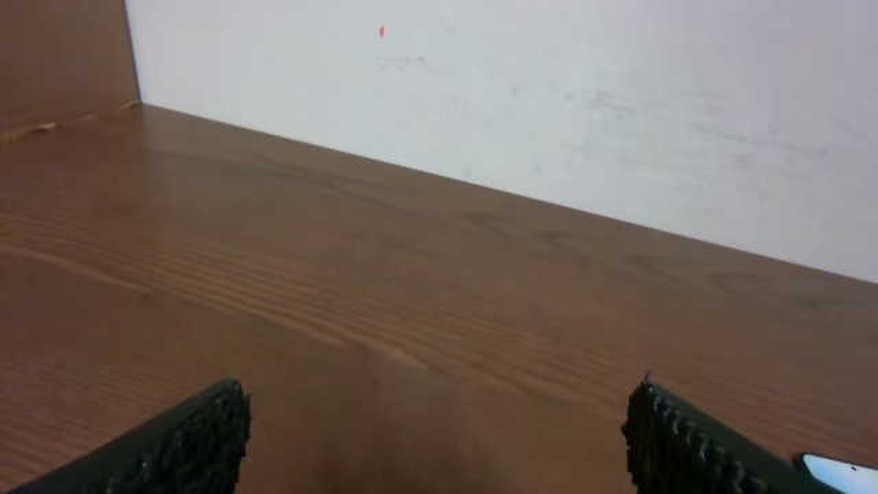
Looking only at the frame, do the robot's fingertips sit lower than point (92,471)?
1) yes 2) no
2
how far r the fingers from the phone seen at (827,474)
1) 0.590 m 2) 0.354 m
2
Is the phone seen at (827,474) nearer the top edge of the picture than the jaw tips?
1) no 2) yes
1
